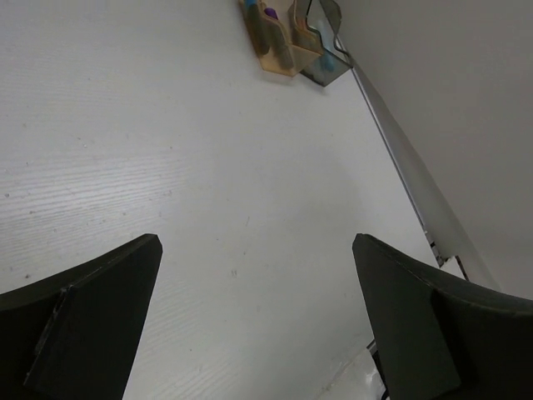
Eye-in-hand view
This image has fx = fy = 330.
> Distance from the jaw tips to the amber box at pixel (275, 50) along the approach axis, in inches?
Close to 16.5 inches.
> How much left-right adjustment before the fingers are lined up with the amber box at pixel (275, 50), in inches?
About 0.7 inches right.
